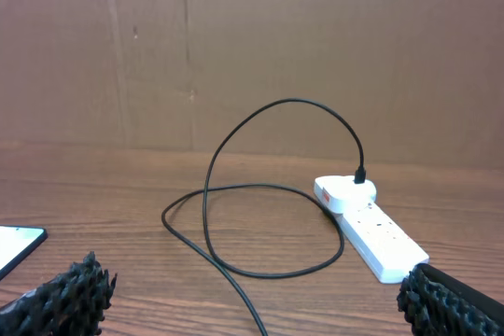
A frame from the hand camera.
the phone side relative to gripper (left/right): left
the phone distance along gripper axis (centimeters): 20.8
